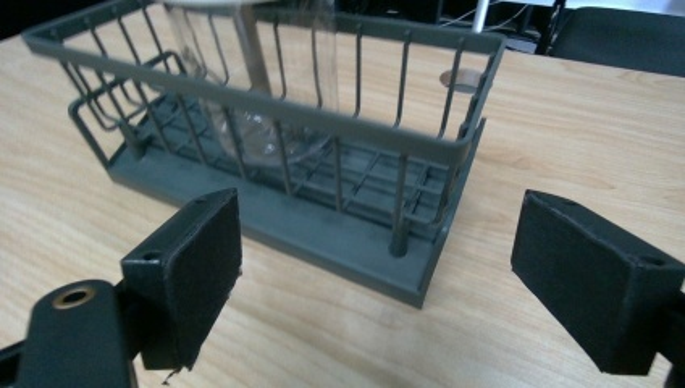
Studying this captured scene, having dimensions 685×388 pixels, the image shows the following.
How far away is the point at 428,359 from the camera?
0.162 metres

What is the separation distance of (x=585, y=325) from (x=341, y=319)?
12.1 centimetres

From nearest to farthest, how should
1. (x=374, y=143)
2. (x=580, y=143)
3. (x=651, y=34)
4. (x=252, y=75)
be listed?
(x=374, y=143)
(x=252, y=75)
(x=580, y=143)
(x=651, y=34)

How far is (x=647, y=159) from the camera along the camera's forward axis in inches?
9.96

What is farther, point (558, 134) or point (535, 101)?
point (535, 101)

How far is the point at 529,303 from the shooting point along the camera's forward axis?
18.0 cm

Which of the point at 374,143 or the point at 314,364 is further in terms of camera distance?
the point at 314,364

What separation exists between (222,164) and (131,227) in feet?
0.228

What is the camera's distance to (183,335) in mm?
68

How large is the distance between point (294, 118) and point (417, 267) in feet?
0.317

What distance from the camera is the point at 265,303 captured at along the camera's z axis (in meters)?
0.184

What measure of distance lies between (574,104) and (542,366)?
0.788 feet

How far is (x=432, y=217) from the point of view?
19.0 cm

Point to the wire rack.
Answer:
(451, 149)

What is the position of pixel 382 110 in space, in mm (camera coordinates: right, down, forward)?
(35, -72, 304)

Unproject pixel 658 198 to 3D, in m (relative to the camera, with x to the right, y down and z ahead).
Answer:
(0.206, 0.003, 0.227)

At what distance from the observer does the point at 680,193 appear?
0.230m

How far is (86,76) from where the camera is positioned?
0.368 meters
